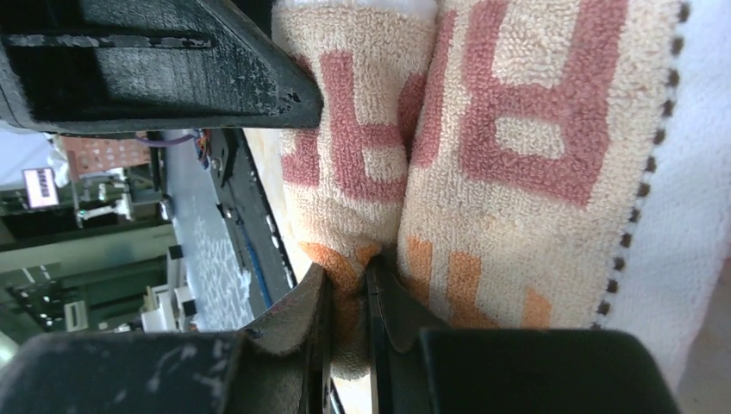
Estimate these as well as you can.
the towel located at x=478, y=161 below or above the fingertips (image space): above
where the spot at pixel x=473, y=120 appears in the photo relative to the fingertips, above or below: above
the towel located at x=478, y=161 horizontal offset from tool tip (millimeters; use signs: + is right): 32
